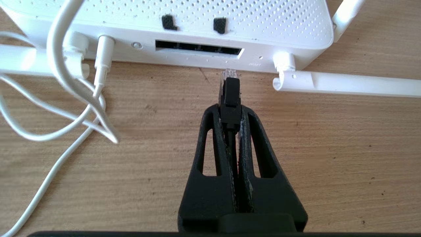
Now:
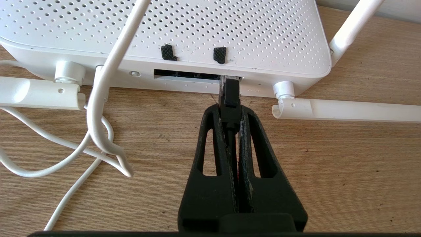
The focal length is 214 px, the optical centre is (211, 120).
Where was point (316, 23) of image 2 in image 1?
out of view
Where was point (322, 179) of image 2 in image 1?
[312, 152]
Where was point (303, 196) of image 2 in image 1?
[291, 167]
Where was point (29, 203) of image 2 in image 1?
[18, 167]
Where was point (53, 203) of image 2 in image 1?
[42, 167]
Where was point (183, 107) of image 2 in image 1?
[171, 79]
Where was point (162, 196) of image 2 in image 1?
[148, 163]
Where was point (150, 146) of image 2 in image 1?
[137, 116]
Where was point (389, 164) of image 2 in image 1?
[383, 139]
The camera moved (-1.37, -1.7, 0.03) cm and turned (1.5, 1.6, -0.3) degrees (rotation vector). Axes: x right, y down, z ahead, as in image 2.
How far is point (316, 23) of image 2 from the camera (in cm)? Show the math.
Match in image 1: out of view, so can't triangulate
Depth by eye ~ 17.6 cm
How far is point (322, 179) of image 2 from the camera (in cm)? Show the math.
Match in image 1: (312, 152)
Lens distortion: small
Without the rotation = (312, 152) rotated by (-1.5, -1.6, 0.3) degrees = (305, 158)
Disparity in y = 158 - 179 = -21 px
Pixels from centre = 158 - 120 = 38 px
Depth = (focal length * move down - pixels from centre * move ahead) / disparity = (214 * (-1.7) - 38 * 0.03) / (-21) = (-363.8 - 1.14) / (-21) = -364.94 / (-21) = 17.4 cm
